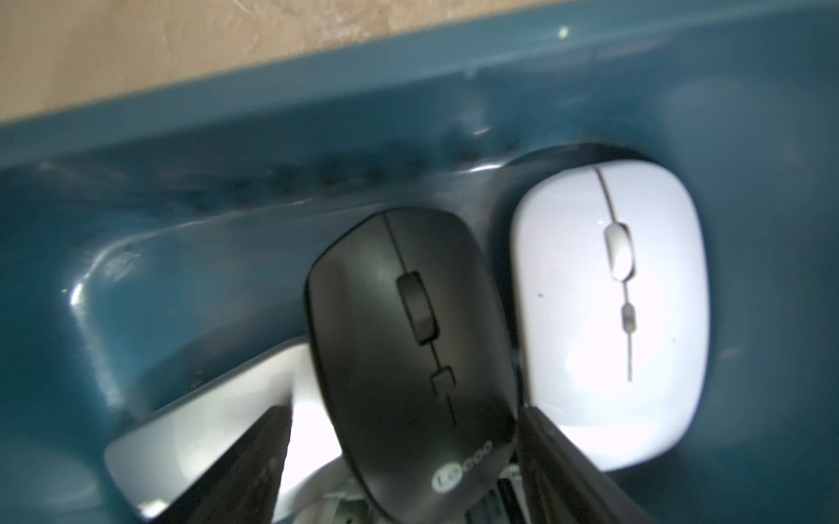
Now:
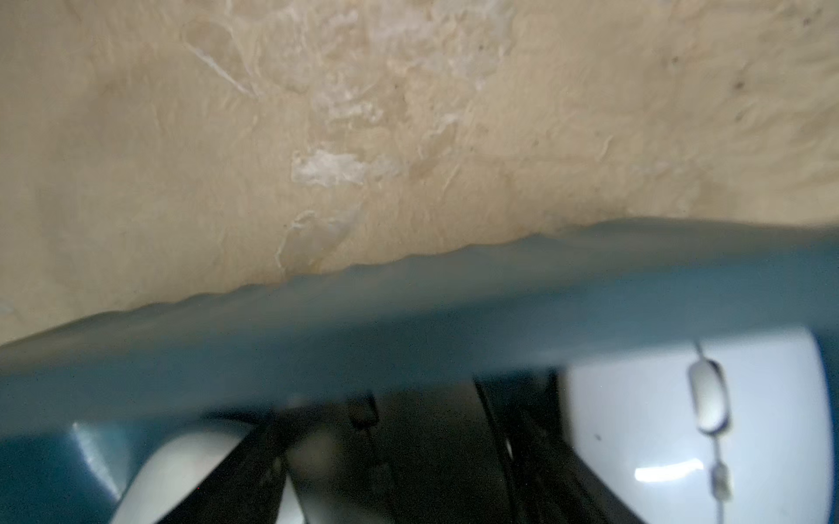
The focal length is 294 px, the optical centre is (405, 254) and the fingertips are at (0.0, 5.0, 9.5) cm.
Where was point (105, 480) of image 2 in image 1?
[107, 386]
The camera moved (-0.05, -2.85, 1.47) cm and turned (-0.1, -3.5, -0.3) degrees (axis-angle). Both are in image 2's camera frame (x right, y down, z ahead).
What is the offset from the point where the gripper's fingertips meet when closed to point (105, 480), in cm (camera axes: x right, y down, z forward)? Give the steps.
Same point in image 1: (107, 386)
Lens distortion: small
Corrected for the turn = (107, 386) rotated by (0.1, 3.5, 0.3) degrees = (141, 377)
Parallax in y = 377 - 480 = -103 px
Pixels from centre = 377 - 254 = 123 px
Depth = (focal length * move down - pixels from centre * move ahead) / parallax = (294 * (-2.85) - 123 * 1.47) / (-103) = (-837.9 - 180.81) / (-103) = -1018.71 / (-103) = 9.9 cm
Right of the camera: about -10.1 cm
Down from the camera: about 7.2 cm
Offset = (right, down, depth) - fingertips = (-10.1, 7.2, 9.9) - (0.0, 5.0, 9.5) = (-10.1, 2.2, 0.4) cm
If I closed now, would that point be between the fingertips? no
